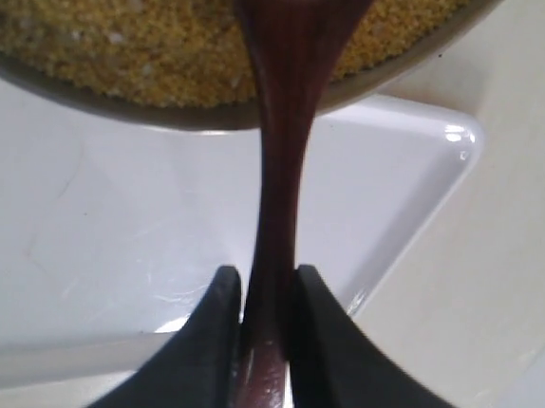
<question>The surface at (444, 325): how much farther than the surface at (205, 361), in m?</question>
<answer>Roughly 0.363 m.</answer>
<question>The surface at (41, 342): how much farther than the surface at (253, 327), in m?</question>
<answer>Roughly 0.133 m.</answer>
<question>What's the distance to the surface at (216, 101) from the camera position, in m?</question>
<answer>Roughly 0.109 m.</answer>
<question>What's the z-distance of the surface at (155, 53) from the camera, in m?</question>
<answer>Roughly 0.094 m.</answer>
